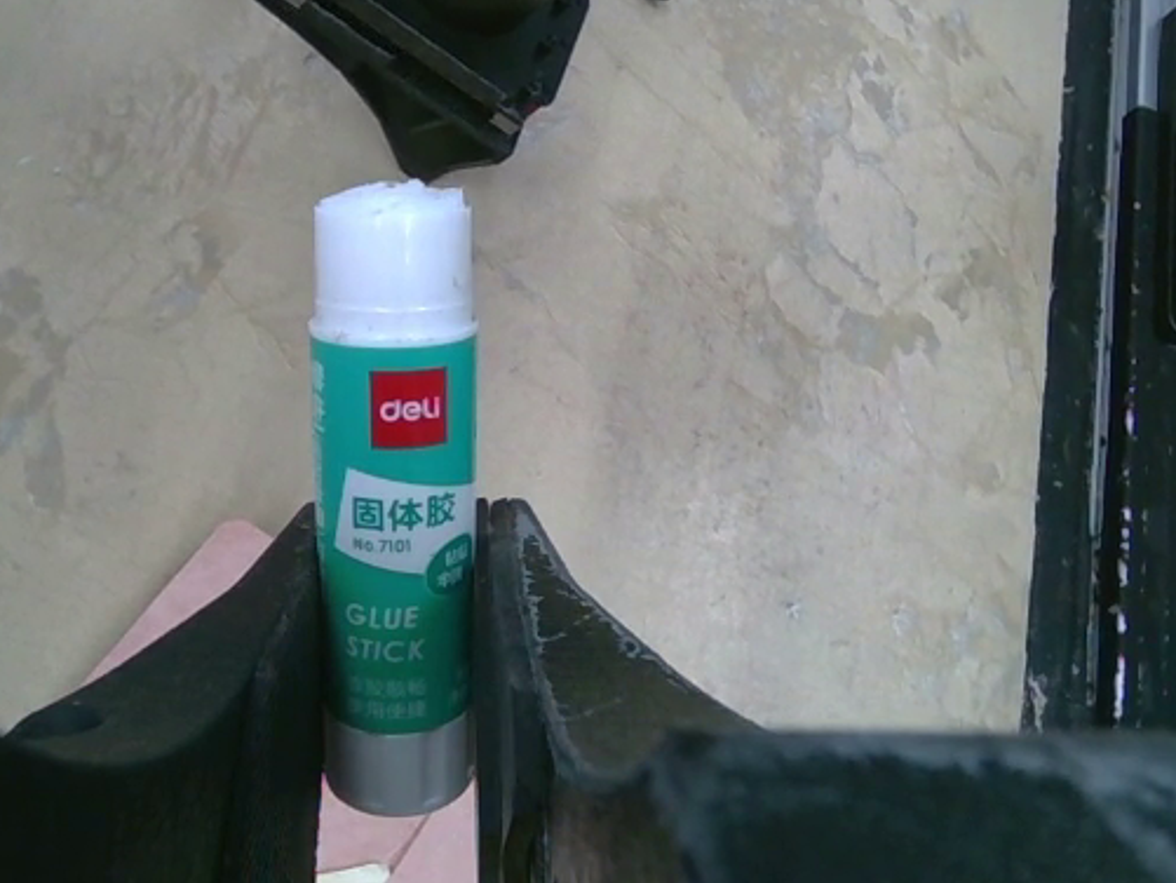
The glue stick measures two centimetres across.
Judging from the image, the glue stick is about eight centimetres long.
